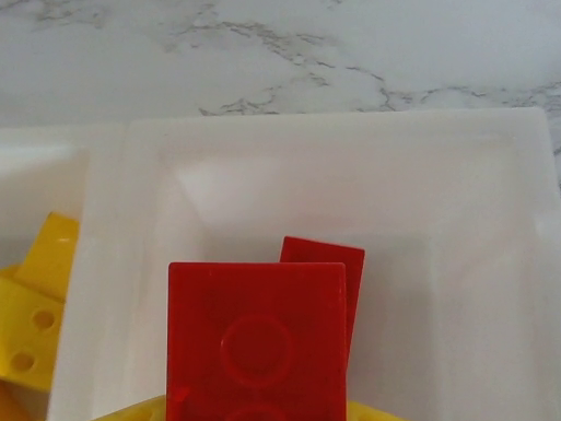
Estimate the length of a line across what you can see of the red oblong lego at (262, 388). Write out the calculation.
Actual size ~ 3.0 cm
Opposite edges: (166, 388), (346, 388)
Size in the image = 346 - 166 = 180 px
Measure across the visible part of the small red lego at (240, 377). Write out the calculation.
Actual size ~ 3.0 cm
Opposite edges: (167, 377), (346, 377)
Size in the image = 346 - 167 = 179 px
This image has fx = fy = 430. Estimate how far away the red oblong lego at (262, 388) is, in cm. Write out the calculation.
Distance from the camera = focal length * actual size / size in the image = 430 * 3.0 / 180 = 7.2 cm
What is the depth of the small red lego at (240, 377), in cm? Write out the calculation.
Distance from the camera = focal length * actual size / size in the image = 430 * 3.0 / 179 = 7.2 cm
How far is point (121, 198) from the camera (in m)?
0.123
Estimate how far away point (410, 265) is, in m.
0.184
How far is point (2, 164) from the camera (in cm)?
14.2
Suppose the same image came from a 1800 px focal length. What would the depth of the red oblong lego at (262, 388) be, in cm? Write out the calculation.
Distance from the camera = focal length * actual size / size in the image = 1800 * 3.0 / 180 = 30.0 cm
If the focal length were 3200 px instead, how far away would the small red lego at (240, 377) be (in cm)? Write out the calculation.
Distance from the camera = focal length * actual size / size in the image = 3200 * 3.0 / 179 = 53.6 cm
